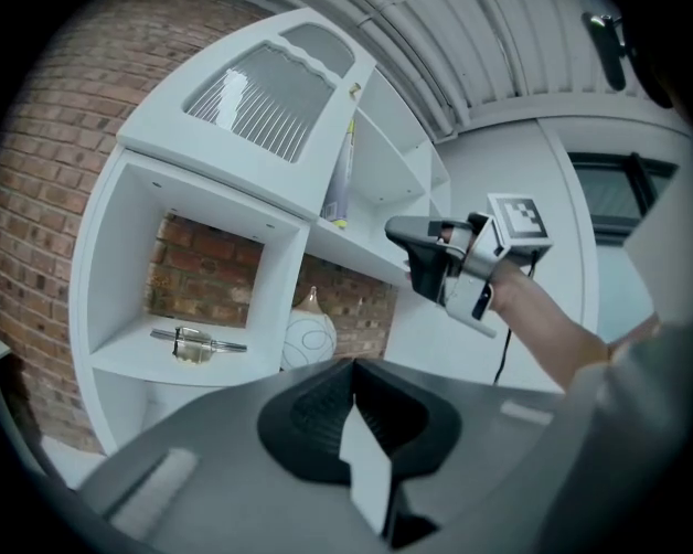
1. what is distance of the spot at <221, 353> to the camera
roughly 231 millimetres
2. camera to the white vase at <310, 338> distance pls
roughly 268 millimetres
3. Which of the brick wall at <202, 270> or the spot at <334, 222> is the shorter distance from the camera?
the spot at <334, 222>
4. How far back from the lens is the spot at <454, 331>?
roughly 798 millimetres
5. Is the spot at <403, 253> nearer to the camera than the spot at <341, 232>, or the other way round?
the spot at <341, 232>
